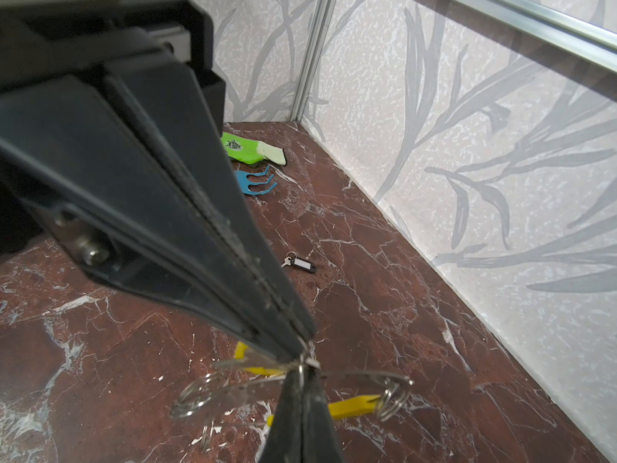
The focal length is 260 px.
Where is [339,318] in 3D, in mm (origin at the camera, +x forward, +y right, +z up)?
(420, 49, -131)

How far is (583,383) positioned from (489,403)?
0.19 m

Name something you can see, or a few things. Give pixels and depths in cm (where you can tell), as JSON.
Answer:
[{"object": "black-fob key", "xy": [301, 263], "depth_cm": 46.0}, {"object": "thin grey keyring", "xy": [370, 374]}, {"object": "yellow tag", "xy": [354, 404]}]

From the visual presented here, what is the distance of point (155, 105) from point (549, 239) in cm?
58.8

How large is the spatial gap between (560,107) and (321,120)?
1.777 ft

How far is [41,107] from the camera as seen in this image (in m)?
0.05

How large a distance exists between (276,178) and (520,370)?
0.58m

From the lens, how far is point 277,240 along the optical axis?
482 millimetres

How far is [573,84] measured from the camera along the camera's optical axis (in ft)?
1.30

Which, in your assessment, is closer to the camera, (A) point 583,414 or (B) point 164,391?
(B) point 164,391

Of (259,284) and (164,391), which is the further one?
(164,391)

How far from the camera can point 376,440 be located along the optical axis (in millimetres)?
326

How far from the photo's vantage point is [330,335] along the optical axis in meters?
0.40

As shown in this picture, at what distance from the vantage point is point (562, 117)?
41.1cm

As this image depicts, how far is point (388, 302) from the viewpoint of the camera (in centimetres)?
47.3

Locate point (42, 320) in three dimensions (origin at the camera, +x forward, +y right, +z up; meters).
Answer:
(0.289, -0.310, -0.096)

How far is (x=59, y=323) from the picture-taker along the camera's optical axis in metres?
0.29

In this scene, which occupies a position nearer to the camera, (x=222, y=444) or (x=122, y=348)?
(x=222, y=444)
